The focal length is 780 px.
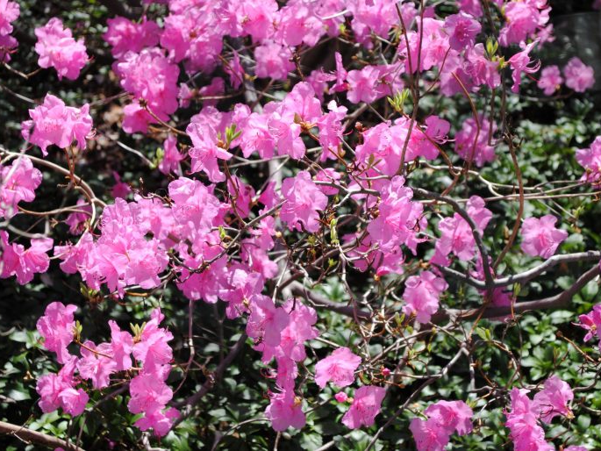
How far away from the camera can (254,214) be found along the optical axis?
3321 millimetres

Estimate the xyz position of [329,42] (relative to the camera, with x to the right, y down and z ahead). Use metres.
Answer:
(0.14, -0.87, 3.68)

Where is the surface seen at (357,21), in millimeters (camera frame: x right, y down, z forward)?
(182, -651, 2484)

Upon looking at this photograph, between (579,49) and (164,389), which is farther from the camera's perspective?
(579,49)

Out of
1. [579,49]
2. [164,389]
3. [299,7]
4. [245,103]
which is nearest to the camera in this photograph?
[164,389]

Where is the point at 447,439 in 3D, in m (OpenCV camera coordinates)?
(0.41, 0.59, 2.16)

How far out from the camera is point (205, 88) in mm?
3197

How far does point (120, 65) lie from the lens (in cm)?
262

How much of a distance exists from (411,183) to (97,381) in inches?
73.9

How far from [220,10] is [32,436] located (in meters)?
1.47

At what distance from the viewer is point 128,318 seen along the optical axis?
9.30 ft

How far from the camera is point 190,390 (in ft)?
8.99

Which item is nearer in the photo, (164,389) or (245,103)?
(164,389)

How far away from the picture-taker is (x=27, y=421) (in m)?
2.41

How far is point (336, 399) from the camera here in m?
2.50

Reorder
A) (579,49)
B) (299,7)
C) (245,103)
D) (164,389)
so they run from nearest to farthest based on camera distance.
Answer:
(164,389), (299,7), (245,103), (579,49)

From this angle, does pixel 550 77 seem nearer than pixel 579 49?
Yes

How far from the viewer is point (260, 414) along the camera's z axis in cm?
253

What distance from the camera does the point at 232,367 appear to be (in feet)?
8.91

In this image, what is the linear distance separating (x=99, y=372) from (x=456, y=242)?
1103mm

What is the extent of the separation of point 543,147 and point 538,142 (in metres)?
0.06

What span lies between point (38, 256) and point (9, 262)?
9 centimetres

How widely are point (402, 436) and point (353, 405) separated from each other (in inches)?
17.5
